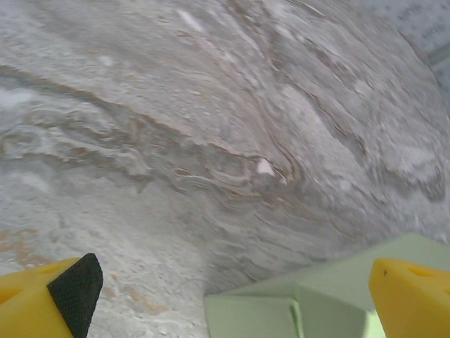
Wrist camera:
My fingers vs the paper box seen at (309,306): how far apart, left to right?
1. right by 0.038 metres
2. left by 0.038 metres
1
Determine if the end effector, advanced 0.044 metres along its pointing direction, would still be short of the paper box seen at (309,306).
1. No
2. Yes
1
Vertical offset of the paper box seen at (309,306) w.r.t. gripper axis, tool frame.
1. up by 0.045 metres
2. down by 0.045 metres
2
